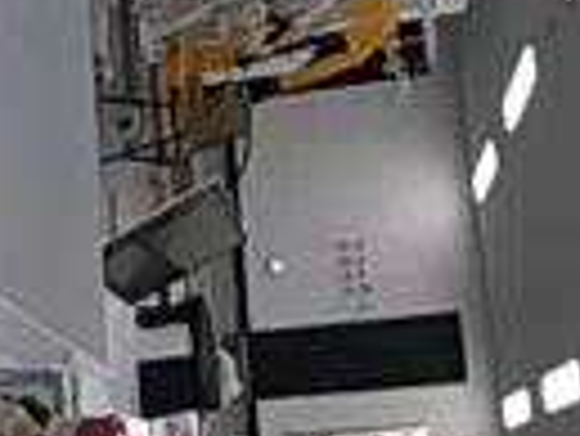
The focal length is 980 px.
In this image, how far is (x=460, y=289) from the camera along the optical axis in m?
7.138

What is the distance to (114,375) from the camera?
4.729 feet

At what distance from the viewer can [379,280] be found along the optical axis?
7114 millimetres

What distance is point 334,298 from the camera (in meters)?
7.088

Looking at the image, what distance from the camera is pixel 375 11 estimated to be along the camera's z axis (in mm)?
6293

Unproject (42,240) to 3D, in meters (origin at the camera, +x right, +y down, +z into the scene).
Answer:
(-0.163, 0.014, 0.632)

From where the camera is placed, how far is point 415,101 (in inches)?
286.05

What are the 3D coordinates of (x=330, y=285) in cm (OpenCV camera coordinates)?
(26.6, 48.9, 709.4)

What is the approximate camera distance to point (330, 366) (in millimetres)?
7264

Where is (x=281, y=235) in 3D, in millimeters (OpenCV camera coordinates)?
(-85, 136, 7102)

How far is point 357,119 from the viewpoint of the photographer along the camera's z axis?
23.687ft

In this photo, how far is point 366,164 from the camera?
23.587ft
